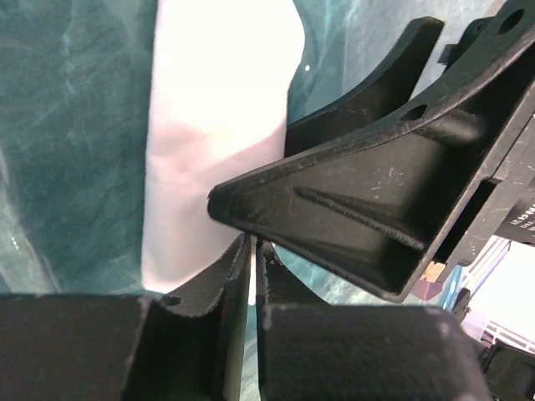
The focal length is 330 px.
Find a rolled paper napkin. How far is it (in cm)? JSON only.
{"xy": [213, 125], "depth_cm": 13.6}
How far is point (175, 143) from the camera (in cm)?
13.6
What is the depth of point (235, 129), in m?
0.138
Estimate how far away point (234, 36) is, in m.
0.126
